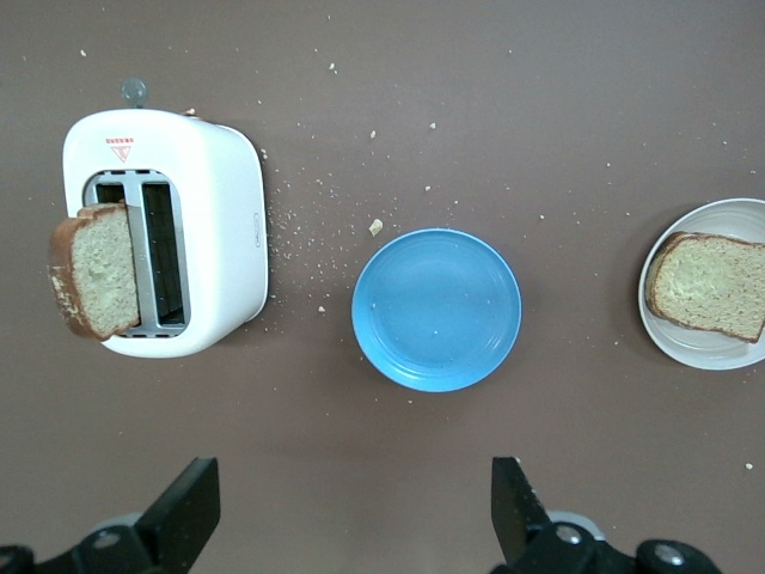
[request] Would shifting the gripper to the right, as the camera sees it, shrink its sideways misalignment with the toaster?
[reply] no
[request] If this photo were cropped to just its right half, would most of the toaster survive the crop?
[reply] no
